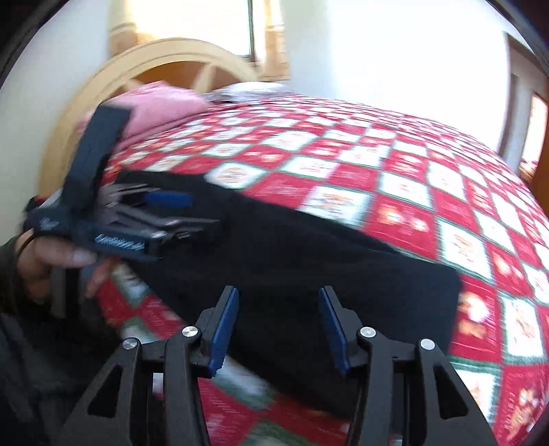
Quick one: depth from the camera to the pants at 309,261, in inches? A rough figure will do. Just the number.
7
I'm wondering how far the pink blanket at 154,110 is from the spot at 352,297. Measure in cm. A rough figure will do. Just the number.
89
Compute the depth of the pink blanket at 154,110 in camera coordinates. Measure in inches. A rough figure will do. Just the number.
24
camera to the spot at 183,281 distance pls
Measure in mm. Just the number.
184
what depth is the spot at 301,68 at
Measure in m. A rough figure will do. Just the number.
1.85
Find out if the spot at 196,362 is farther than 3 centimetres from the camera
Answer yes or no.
yes
